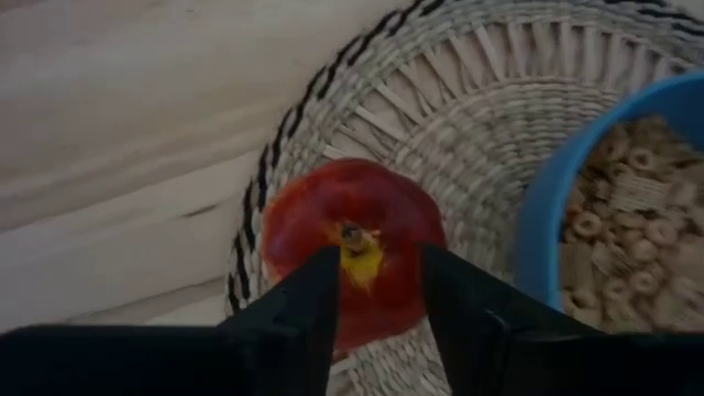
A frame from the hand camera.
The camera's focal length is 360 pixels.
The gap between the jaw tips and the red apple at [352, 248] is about 12 mm.
